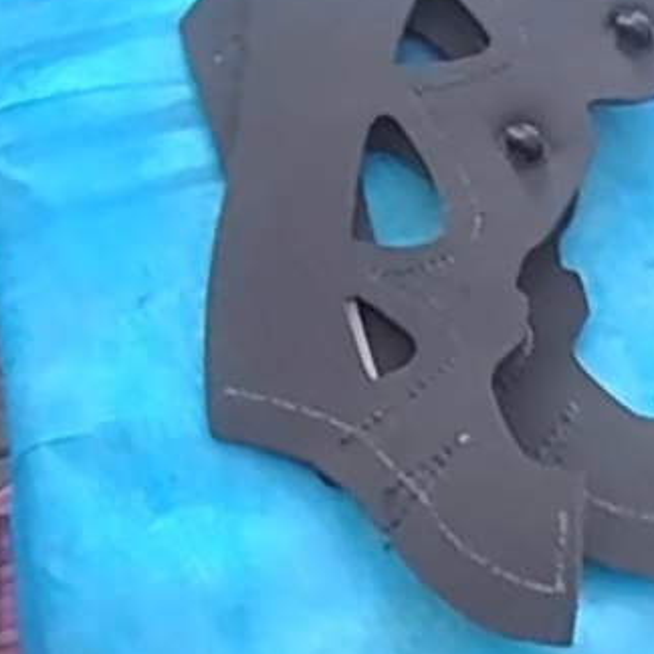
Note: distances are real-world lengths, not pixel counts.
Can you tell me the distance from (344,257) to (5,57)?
0.13m

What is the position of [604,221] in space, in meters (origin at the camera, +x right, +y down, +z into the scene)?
(0.072, -0.027, 0.328)

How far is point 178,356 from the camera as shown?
31.9 centimetres

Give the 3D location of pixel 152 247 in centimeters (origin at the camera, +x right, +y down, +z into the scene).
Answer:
(-4.5, -2.1, 33.6)

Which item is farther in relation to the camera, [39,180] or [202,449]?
[39,180]

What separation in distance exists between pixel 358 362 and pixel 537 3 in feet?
0.37

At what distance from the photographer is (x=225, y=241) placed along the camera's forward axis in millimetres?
333

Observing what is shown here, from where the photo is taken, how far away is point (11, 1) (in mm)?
384

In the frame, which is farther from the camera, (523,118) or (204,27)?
(204,27)

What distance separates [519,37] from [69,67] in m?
0.13

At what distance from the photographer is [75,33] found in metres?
0.37

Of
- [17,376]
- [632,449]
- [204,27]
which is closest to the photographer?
[632,449]

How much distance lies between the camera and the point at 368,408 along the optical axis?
300 mm

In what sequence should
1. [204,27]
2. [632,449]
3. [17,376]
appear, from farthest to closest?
[204,27]
[17,376]
[632,449]

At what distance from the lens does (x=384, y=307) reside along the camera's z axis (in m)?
0.31

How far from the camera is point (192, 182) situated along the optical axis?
0.34 metres

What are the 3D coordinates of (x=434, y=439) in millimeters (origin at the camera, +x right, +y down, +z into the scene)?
(24, 25, 292)

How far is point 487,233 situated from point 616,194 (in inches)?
1.64

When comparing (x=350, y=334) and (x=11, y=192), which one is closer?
(x=350, y=334)

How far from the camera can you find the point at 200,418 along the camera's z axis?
0.31 meters

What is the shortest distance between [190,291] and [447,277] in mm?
65

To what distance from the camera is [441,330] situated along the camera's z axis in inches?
12.03

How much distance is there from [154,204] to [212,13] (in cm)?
6.7
